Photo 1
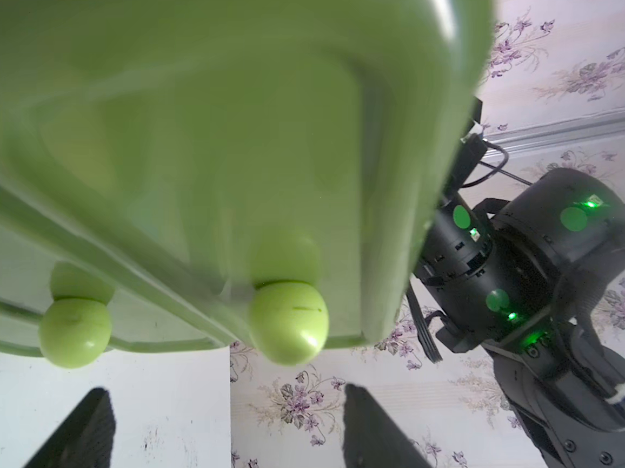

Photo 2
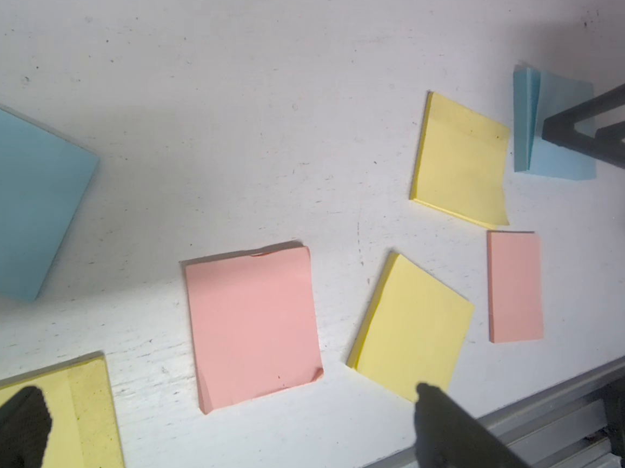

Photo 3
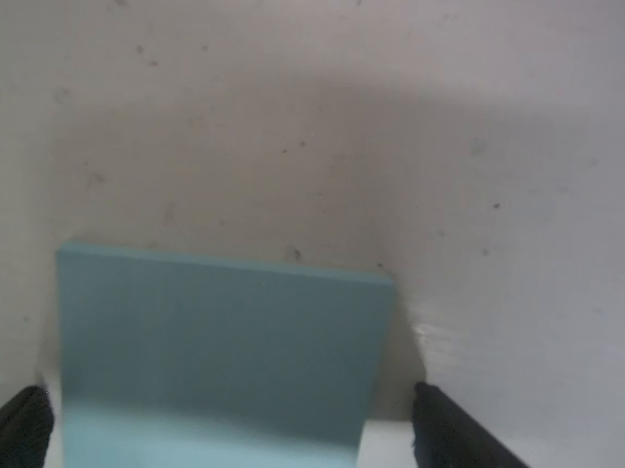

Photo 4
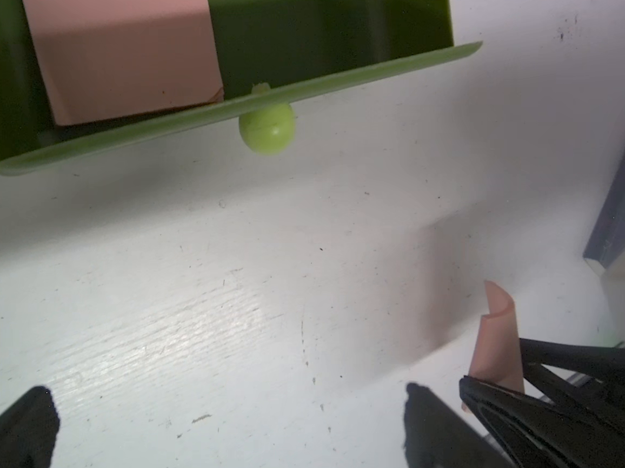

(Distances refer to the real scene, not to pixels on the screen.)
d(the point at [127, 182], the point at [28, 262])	2.1in
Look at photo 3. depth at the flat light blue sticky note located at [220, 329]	3.3in
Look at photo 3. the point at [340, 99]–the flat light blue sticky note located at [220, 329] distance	2.1in
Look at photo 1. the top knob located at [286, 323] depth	4.0in
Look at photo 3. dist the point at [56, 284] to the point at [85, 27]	2.1in
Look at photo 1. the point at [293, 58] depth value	1.7in
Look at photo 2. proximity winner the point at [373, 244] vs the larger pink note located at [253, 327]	the larger pink note located at [253, 327]
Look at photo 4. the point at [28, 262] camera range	5.5in
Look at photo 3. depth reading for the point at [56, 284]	3.0in
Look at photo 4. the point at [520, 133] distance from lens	12.1in
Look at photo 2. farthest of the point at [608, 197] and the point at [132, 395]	the point at [608, 197]
